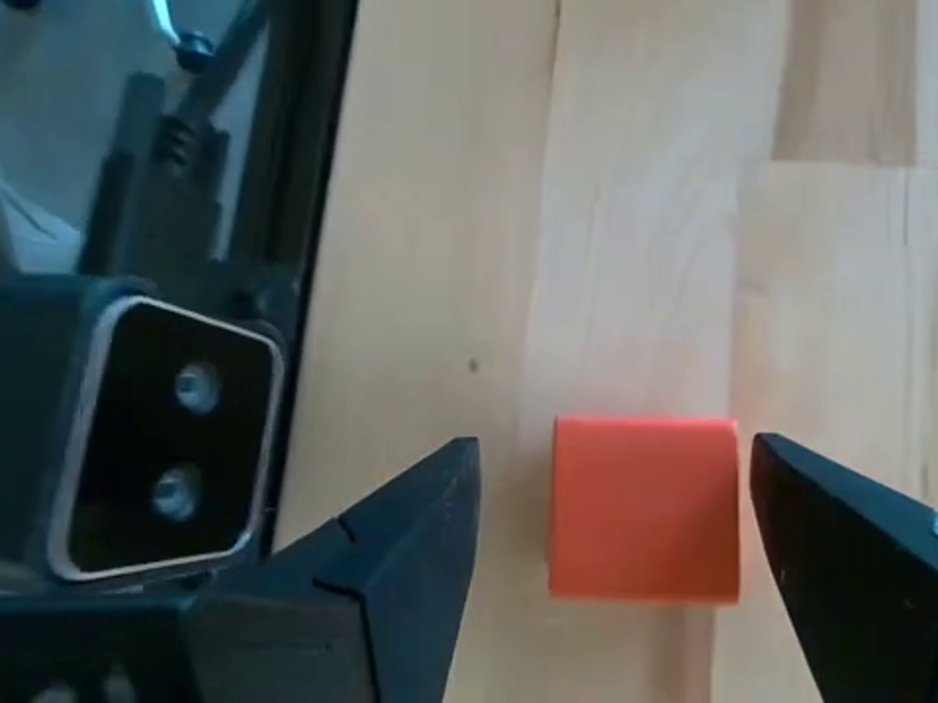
<question>How much higher or lower than the tool line is the orange block, as seen by the wrist camera? Answer in centimeters.</question>
<answer>Go 0.3 centimetres down.</answer>
